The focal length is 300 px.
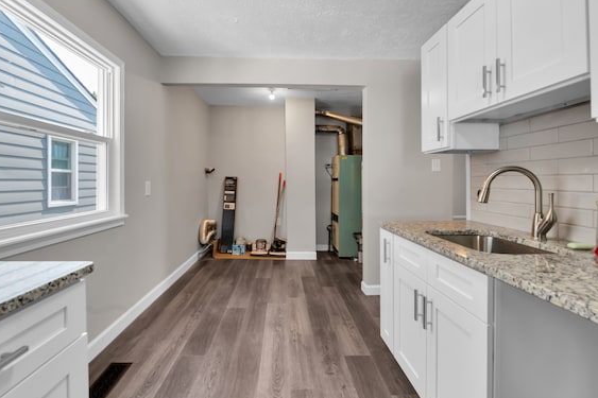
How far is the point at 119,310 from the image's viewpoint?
227 cm

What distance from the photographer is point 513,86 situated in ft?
4.26

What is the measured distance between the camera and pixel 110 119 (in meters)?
2.23

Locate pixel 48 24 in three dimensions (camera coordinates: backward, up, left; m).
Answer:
(-1.64, 0.97, 1.40)

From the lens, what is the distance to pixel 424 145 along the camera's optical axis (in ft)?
6.93

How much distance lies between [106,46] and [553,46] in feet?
8.57

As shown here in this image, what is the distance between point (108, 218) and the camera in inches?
83.2

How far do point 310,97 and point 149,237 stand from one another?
297 cm

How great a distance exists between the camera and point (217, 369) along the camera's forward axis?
182 cm

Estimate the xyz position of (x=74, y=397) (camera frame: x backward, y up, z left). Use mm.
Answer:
(-828, -559, 630)

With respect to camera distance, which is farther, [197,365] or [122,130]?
[122,130]

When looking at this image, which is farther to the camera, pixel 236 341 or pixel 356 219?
pixel 356 219

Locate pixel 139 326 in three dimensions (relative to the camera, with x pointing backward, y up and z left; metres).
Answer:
(-2.38, -1.03, 1.28)

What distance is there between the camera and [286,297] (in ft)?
9.88

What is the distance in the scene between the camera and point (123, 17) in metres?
2.35

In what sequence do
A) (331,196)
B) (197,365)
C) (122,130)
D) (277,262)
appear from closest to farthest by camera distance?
(197,365)
(122,130)
(277,262)
(331,196)

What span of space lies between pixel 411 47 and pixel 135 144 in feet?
8.94

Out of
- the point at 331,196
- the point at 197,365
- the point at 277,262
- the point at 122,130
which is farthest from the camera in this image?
the point at 331,196

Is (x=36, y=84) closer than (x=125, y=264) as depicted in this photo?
Yes

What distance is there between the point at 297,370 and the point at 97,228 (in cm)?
160

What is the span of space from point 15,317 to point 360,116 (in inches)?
205

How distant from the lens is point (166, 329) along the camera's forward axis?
91.6 inches

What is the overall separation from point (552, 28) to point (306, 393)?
2.00 m
